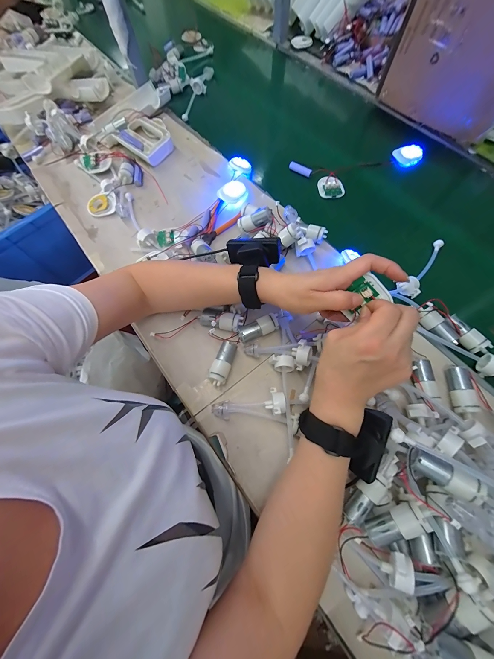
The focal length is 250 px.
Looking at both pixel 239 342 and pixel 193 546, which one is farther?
pixel 239 342

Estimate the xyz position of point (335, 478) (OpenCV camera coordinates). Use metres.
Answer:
(0.087, 0.145, 0.243)

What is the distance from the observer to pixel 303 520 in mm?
240

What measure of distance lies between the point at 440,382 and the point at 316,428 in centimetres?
22.1

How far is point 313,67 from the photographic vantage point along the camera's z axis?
2.319 ft

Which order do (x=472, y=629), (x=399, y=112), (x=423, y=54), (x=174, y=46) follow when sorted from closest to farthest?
(x=472, y=629), (x=423, y=54), (x=399, y=112), (x=174, y=46)

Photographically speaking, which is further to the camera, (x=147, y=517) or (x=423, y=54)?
(x=423, y=54)

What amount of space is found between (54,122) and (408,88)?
0.78 m

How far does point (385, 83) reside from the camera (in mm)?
565

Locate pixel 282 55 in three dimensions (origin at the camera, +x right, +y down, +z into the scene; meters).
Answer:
(0.108, -0.832, 0.756)

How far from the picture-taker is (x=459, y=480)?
24.4 cm

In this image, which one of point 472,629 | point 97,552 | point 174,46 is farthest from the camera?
point 174,46

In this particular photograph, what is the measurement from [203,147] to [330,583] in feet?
2.52

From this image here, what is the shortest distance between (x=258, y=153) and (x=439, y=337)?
2.689 feet

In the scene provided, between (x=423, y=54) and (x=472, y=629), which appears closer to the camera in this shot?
(x=472, y=629)

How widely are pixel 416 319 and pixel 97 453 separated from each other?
291 millimetres

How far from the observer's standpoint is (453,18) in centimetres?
44.1

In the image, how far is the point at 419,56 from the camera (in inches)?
19.85

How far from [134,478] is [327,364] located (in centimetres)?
19.7

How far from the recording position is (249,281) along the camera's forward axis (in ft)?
0.98

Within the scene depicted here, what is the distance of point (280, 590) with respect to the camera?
21.6 centimetres

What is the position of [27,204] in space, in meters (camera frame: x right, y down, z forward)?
(-0.549, -0.313, 0.624)

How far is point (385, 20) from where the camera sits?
0.63 metres
